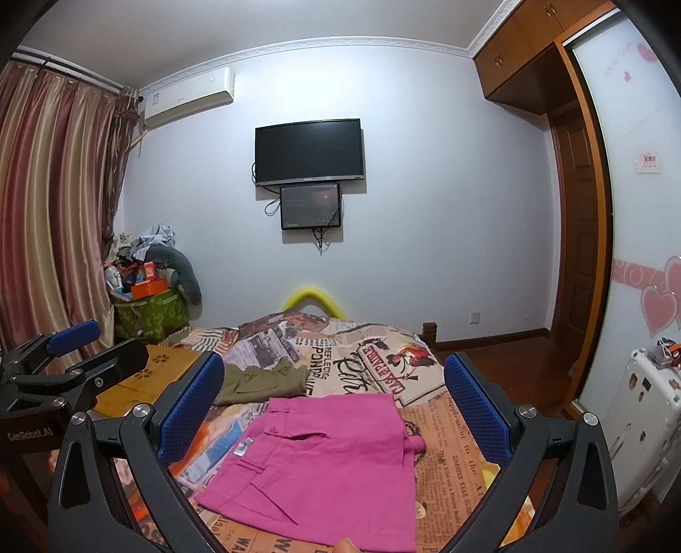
distance between the spot at (245, 353) and the spot at (399, 162) (meters) ... 1.53
distance between the spot at (429, 252) and the spot at (484, 277) (meters) ... 0.52
distance between the spot at (321, 311) and the spot at (361, 125) (meters) ... 1.35
the spot at (399, 162) depth estimate (meters) ... 1.64
camera-to-spot at (484, 277) distance (meters) ... 1.79
range to the spot at (321, 311) (meters) ... 1.85
deeper of the spot at (529, 279) and the spot at (245, 353) ... spot at (529, 279)
